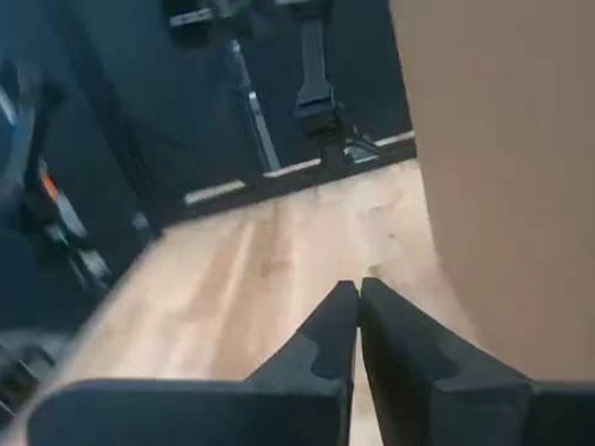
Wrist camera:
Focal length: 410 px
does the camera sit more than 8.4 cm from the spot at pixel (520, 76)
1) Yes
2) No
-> 1
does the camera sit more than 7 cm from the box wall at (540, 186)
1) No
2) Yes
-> 2
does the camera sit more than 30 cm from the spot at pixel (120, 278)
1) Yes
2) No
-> 1
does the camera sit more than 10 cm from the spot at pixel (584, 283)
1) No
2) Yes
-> 2
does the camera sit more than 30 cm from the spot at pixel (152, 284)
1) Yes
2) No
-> 1
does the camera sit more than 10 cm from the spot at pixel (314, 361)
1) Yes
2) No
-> 2
